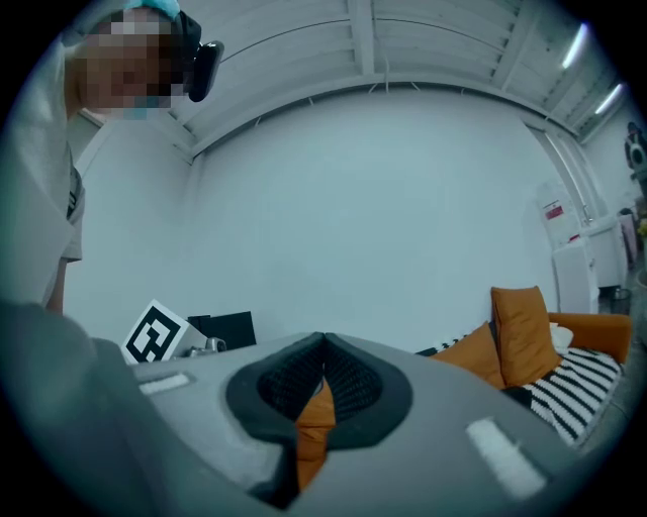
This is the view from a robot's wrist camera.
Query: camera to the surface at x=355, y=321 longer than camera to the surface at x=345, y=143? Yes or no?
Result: no
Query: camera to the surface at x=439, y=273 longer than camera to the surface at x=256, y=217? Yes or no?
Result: no
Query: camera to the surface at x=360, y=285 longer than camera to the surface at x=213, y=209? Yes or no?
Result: no
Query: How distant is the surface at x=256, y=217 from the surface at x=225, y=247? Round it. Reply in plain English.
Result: I'd say 32 cm.
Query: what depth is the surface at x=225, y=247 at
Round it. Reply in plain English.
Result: Depth: 99 cm.
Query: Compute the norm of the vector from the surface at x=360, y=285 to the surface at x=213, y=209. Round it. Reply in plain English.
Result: Just about 129 cm.
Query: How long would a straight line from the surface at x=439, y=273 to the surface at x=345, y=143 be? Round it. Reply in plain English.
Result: They're about 104 cm apart.
